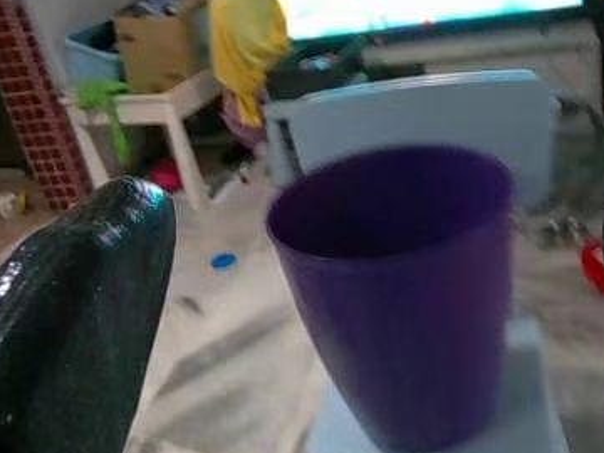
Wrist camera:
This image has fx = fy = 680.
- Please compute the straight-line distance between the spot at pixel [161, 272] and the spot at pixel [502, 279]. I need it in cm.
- The distance is about 70.4cm.
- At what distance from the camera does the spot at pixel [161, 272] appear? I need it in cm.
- Maybe 9.7cm.
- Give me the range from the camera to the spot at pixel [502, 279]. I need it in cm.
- Looks like 75.7cm.
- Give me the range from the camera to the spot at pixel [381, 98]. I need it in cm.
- 92.4cm or so.
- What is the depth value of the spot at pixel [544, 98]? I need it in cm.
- The depth is 87.0cm.
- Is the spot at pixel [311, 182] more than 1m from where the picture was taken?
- no
